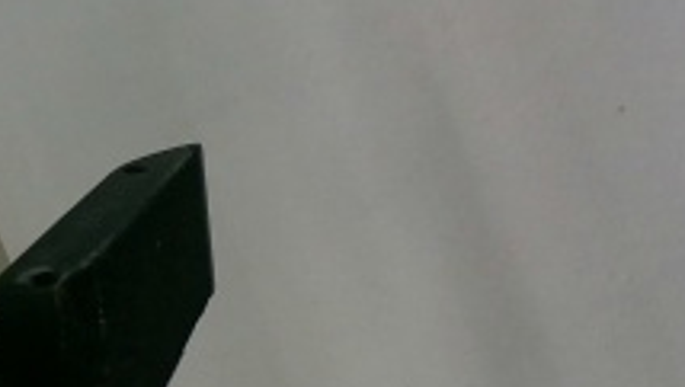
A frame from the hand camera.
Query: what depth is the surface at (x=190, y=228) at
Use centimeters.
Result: 9.7 cm
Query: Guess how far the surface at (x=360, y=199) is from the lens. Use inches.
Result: 8.8 in
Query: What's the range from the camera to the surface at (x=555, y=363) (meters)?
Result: 0.223 m
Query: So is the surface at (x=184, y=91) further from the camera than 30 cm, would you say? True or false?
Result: false
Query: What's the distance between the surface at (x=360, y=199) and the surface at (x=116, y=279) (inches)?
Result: 6.0 in
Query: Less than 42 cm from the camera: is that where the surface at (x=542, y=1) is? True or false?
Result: true
